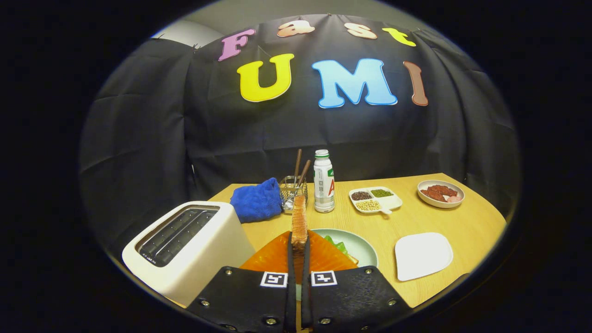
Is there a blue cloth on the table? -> Yes, a crumpled blue cloth is lying on the table.
Give me the depth of the point near 299,222. Answer in cm. -> Approx. 14.0 centimetres
Is the pale green round plate near 358,244 at less than 10 centimetres from the camera? Yes or no? -> No
need distance the spot at pixel 355,222 to the point near 299,222
Answer in cm. -> Approx. 29.5 centimetres
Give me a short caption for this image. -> A gripper reaches over a wooden table set with food and kitchen items, in front of a black curtain with colorful letters.
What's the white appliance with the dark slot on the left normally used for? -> Toasting bread
